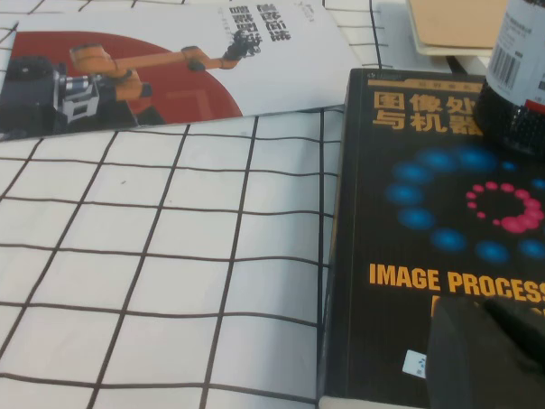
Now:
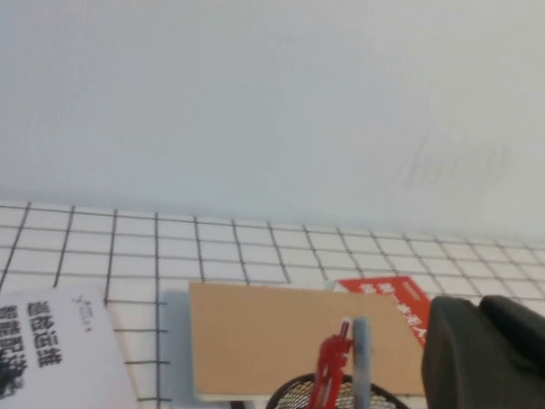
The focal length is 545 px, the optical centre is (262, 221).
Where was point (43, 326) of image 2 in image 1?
[272, 17]
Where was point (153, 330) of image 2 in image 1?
[370, 27]
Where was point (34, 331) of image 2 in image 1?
[265, 20]
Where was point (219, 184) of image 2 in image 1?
out of view
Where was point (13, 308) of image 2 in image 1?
[245, 7]
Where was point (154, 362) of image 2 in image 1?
[373, 44]
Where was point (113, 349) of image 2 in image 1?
[334, 34]
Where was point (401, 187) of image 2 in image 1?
out of view
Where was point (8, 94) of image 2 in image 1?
out of view
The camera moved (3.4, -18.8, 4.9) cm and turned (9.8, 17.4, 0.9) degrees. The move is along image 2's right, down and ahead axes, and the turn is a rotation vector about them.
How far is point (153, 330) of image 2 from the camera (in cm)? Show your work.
Match in image 1: (370, 27)
Lens distortion: small
With the camera's turn undone = (370, 27) rotated by (-9.8, -17.4, -0.9) degrees = (199, 129)
Parallax in y = 129 - 330 = -201 px
Pixels from centre = 129 - 221 = -92 px
Depth = (focal length · move down - pixels from centre · move ahead) / parallax = (545 · (-18.8) - (-92) · 4.9) / (-201) = (-10246 - (-450.8)) / (-201) = -9795.2 / (-201) = 48.7 cm
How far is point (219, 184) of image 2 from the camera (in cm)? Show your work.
Match in image 1: out of view, so can't triangulate
Estimated depth ≈ 67.0 cm
